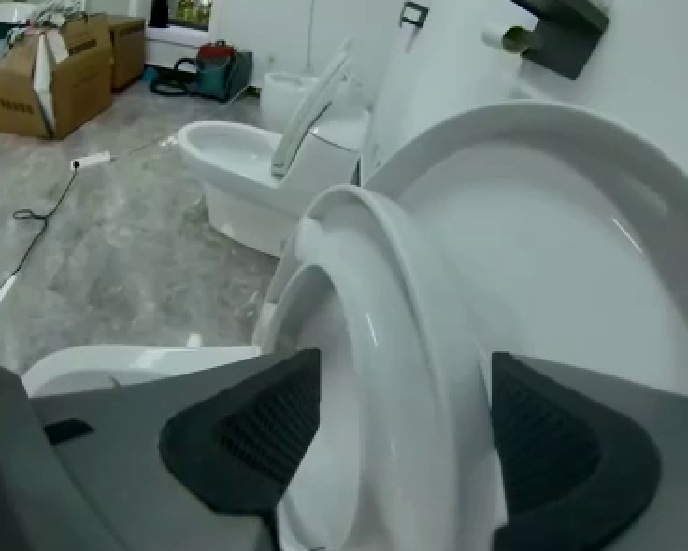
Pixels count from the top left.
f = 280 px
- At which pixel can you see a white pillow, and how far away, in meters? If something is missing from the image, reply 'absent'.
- absent
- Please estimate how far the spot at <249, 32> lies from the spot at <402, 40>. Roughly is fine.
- 1.50 m.
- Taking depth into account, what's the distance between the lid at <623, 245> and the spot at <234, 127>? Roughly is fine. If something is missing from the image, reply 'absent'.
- 1.35 m.
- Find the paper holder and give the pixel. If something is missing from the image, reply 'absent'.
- <556, 23>
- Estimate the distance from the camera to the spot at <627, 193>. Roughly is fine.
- 0.08 m.
